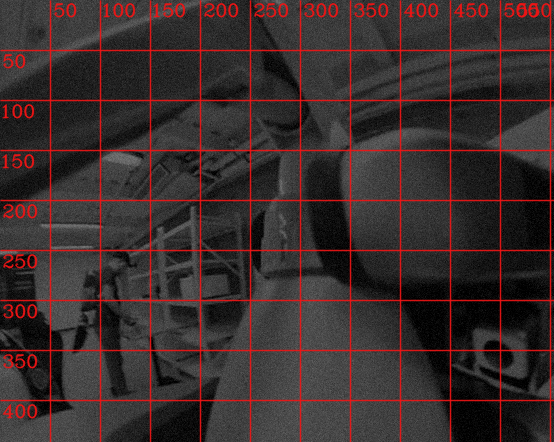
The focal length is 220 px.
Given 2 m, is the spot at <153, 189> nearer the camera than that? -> No.
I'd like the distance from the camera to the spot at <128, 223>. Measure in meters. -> 5.21 m.
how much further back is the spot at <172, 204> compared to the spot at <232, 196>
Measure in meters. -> 0.97 m.
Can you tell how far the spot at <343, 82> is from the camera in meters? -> 1.87 m.
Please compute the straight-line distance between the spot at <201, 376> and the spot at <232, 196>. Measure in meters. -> 2.22 m.
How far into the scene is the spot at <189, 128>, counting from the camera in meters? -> 2.39 m.
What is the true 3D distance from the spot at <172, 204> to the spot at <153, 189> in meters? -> 0.88 m.
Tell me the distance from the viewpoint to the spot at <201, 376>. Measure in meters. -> 2.05 m.
